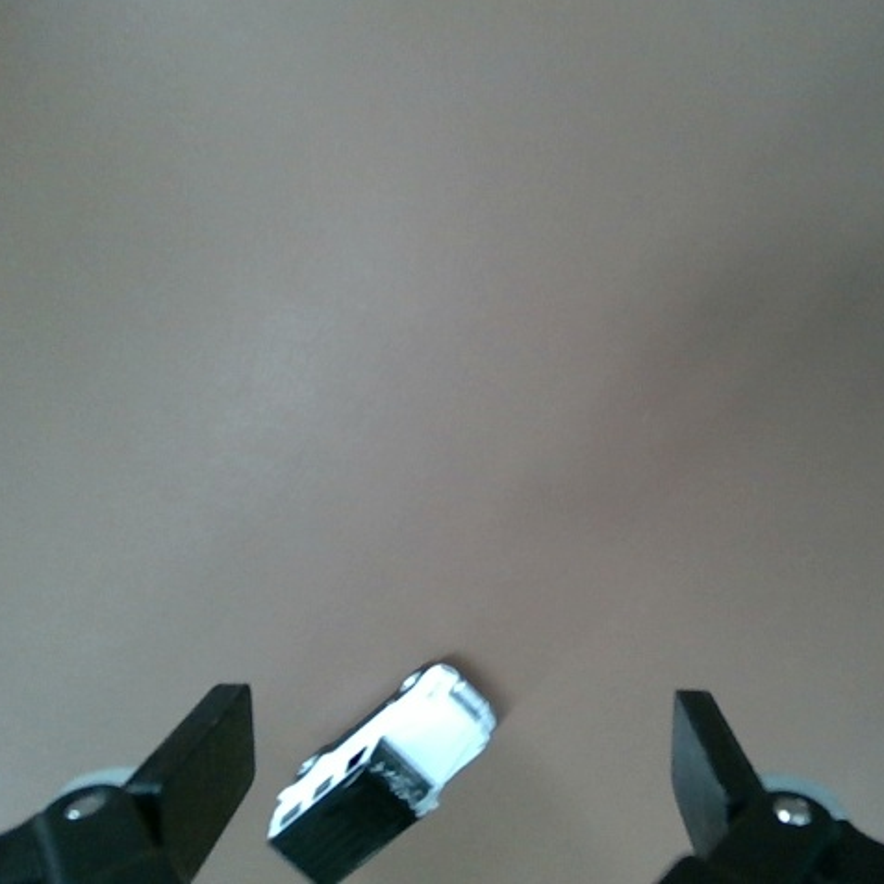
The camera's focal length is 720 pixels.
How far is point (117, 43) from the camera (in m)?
0.347
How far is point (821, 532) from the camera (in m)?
0.373
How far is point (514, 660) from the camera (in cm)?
39.7
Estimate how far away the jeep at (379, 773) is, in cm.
39.2
